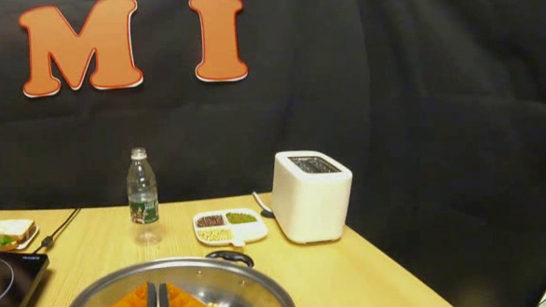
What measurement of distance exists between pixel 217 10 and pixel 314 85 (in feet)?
1.329

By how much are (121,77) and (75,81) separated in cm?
13.2

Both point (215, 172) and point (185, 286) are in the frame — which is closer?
point (185, 286)

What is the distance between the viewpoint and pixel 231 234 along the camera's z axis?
0.585 metres

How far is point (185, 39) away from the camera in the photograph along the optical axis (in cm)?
77.4

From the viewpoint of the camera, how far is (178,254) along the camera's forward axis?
0.522 meters

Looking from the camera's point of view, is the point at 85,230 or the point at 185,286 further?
the point at 85,230

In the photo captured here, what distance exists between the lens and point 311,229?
56.6 centimetres

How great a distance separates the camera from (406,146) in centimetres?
95.0

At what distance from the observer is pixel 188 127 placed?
83.3 cm

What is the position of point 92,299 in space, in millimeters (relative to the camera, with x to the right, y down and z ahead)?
(-199, 207, 272)

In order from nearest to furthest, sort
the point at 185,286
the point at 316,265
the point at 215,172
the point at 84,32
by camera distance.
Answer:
the point at 185,286 → the point at 316,265 → the point at 84,32 → the point at 215,172

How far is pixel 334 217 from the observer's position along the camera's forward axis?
22.43 inches

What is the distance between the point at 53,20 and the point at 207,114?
1.834 ft

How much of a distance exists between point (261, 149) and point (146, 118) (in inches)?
14.45

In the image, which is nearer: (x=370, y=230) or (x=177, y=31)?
(x=177, y=31)

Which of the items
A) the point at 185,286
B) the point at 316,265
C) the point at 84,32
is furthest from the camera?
the point at 84,32

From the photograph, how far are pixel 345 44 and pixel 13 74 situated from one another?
1.094m

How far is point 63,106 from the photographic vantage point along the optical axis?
2.176 feet

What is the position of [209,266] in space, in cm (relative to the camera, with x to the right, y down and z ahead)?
(-7.7, 17.5, 37.7)

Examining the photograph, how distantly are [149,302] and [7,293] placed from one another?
14.02 inches

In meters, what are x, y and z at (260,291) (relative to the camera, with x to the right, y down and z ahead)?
(-0.002, 0.201, 0.354)

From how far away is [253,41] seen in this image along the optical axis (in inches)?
34.04
